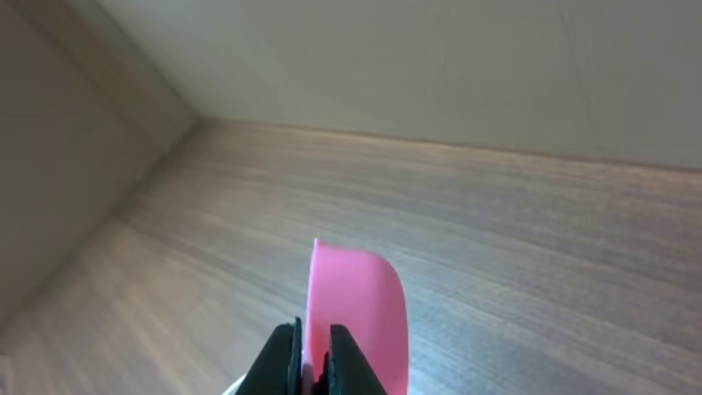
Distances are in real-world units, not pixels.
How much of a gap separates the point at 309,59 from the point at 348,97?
0.218 ft

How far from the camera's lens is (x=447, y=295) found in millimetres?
412

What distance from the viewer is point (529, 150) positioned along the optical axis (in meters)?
0.465

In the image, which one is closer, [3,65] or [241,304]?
[241,304]

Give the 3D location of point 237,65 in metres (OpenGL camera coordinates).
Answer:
(-0.169, 0.196, -0.685)

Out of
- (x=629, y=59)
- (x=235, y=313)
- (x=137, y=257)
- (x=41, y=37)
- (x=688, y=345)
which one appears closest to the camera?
(x=688, y=345)

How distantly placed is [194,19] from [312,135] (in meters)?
0.235

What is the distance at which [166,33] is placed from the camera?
0.735 meters

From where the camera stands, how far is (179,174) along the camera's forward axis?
2.816 feet

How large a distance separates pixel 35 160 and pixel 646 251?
0.901m

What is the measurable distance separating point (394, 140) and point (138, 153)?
58.1cm

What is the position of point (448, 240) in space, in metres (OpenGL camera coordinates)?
(0.089, -0.039, -0.450)

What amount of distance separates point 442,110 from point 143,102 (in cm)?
66.2

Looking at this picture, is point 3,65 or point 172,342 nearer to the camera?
point 172,342

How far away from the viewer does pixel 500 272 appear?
402 mm

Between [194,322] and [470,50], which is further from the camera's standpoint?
[194,322]

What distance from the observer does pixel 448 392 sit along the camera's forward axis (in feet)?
1.178

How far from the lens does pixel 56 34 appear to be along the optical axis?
0.793 m

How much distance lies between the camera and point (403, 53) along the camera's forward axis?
1.490 feet

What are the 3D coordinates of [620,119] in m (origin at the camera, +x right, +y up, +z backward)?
(0.204, 0.060, -0.374)

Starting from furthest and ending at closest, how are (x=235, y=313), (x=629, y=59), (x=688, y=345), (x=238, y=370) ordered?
(x=235, y=313) → (x=238, y=370) → (x=629, y=59) → (x=688, y=345)

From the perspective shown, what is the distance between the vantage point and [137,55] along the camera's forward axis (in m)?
0.879

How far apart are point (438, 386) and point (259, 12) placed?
43.0 cm
